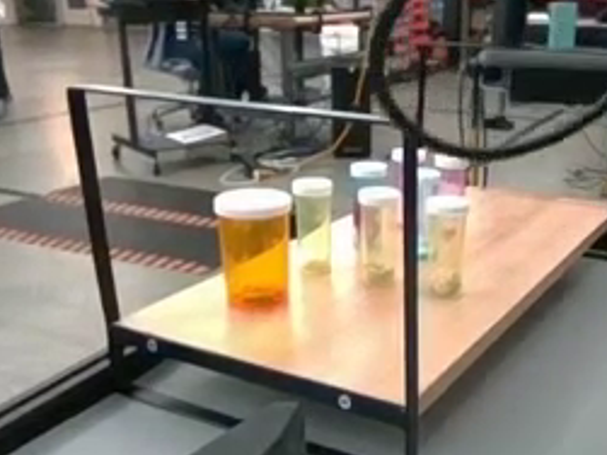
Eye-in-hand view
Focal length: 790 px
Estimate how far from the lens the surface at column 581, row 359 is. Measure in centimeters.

50.1 cm

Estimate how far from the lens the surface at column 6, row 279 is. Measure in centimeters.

261.2 cm

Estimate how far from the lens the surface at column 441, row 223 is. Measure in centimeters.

51.6 cm

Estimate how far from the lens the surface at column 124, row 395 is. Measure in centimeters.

48.9 cm

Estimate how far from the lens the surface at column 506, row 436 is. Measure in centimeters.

42.4 cm

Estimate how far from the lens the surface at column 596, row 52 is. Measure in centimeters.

96.7 cm

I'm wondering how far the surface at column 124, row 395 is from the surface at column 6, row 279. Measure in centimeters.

227.5 cm

